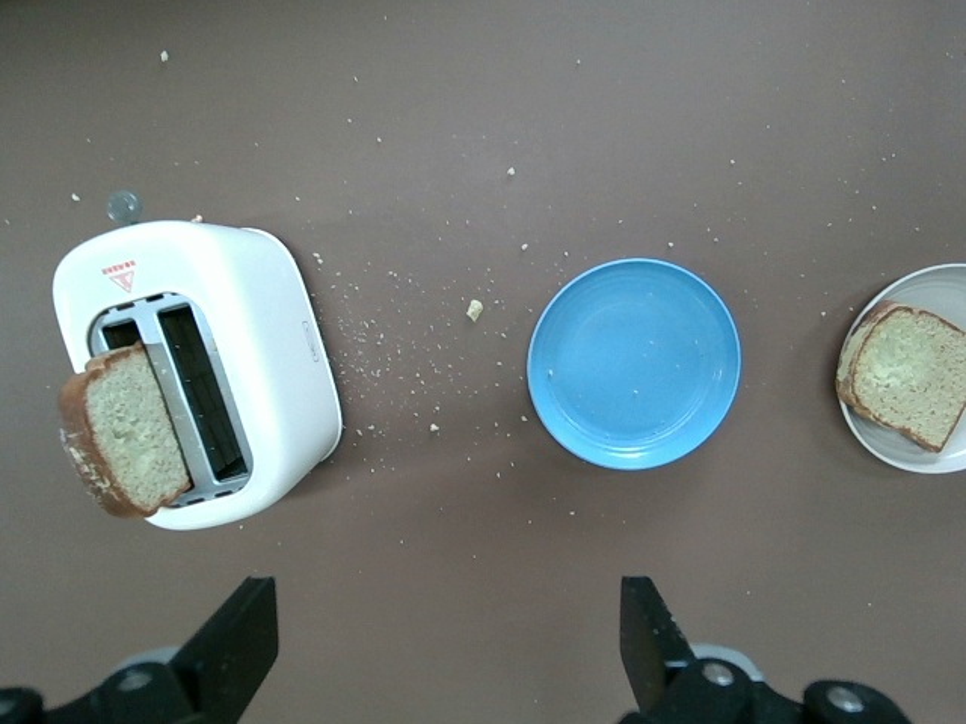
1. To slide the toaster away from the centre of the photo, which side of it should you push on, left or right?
right
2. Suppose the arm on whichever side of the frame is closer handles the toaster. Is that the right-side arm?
no
